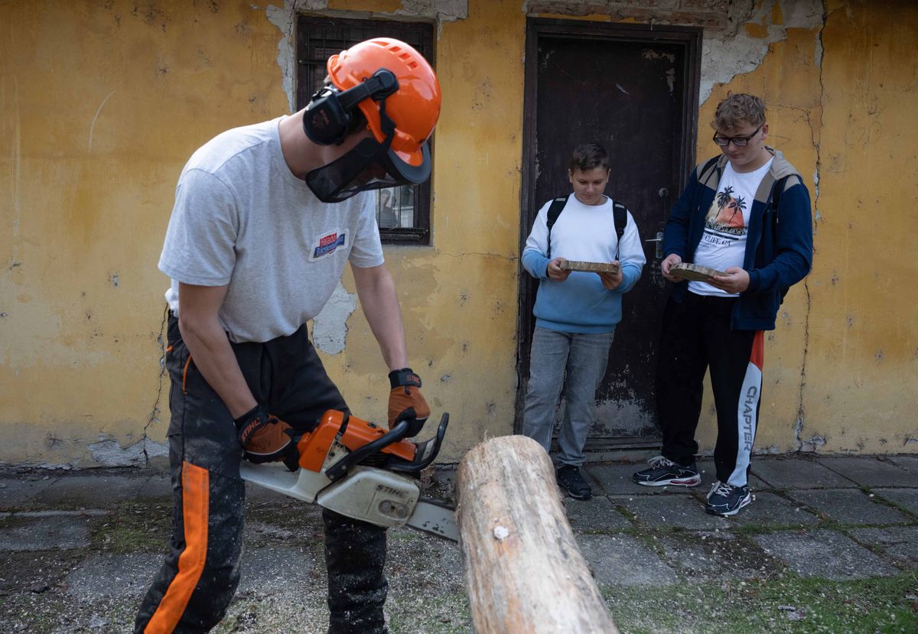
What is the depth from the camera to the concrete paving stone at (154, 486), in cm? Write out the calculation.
Edges: (140, 491), (172, 491)
True size across the line of sight ≈ 18.6 cm
Size in pixels = 172 - 140 = 32 px
Focal length ≈ 770 px
Depth = focal length × true size / size in pixels = 770 × 18.6 / 32 = 447.6 cm
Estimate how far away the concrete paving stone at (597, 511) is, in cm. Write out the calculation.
Edges: (570, 522), (628, 520)
True size across the line of sight ≈ 32.2 cm
Size in pixels = √((628 - 570)² + (522 - 520)²) = 58 px
Depth = focal length × true size / size in pixels = 770 × 32.2 / 58 = 427.5 cm
